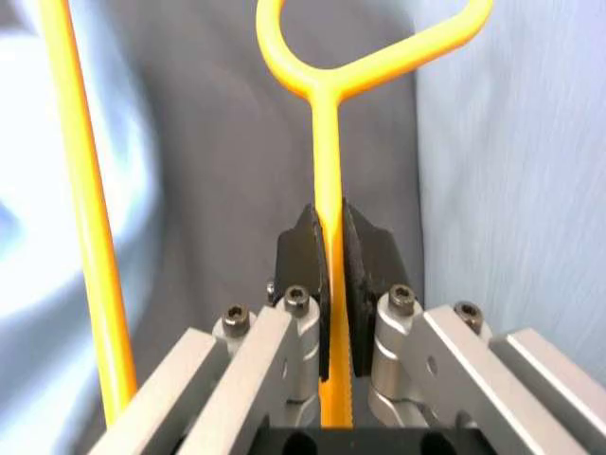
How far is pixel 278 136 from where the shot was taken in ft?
1.007

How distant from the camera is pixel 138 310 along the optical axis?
22.0cm

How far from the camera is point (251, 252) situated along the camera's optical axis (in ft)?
0.835

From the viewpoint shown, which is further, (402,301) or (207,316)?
(207,316)

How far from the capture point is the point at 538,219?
0.168m

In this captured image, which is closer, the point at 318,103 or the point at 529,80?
the point at 318,103

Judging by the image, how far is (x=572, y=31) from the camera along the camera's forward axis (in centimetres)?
17.3

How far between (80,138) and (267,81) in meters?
0.220

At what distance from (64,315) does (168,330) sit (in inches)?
2.56

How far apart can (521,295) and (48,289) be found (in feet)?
0.951

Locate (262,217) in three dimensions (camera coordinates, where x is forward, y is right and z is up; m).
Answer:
(0.269, -0.033, 0.008)

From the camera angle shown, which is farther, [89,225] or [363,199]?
[363,199]

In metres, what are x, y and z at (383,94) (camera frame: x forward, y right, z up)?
(0.394, 0.108, 0.131)

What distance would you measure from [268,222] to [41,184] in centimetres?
16.4

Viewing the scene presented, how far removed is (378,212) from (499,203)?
12.0 centimetres

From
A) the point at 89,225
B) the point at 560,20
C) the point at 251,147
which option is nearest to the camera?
the point at 89,225

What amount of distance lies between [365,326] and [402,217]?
0.237 metres

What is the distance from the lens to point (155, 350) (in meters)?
0.222

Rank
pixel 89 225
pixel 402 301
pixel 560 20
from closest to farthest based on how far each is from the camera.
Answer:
pixel 402 301 → pixel 89 225 → pixel 560 20

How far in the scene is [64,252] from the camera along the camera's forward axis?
20.8 cm

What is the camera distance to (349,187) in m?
0.311

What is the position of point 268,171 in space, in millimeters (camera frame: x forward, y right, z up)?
(288, -30, 41)

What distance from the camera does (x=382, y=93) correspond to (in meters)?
0.394
